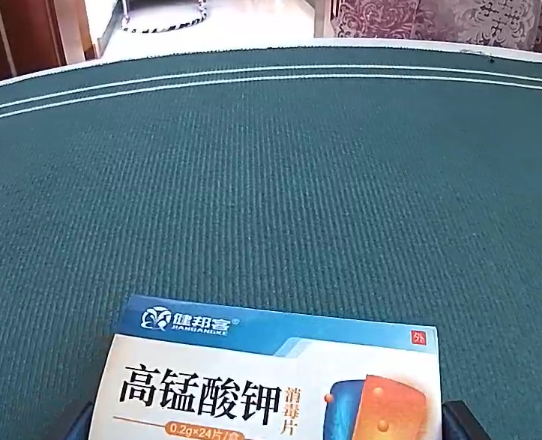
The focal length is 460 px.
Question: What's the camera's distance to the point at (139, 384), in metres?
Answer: The point at (139, 384) sits about 0.10 metres away.

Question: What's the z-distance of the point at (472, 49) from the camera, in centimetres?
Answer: I'd say 30 centimetres.

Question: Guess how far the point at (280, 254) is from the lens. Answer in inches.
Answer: Close to 6 inches.

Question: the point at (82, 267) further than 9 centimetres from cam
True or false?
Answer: True.

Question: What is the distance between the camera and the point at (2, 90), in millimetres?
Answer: The depth is 248 millimetres.

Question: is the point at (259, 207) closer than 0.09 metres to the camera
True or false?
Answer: False.

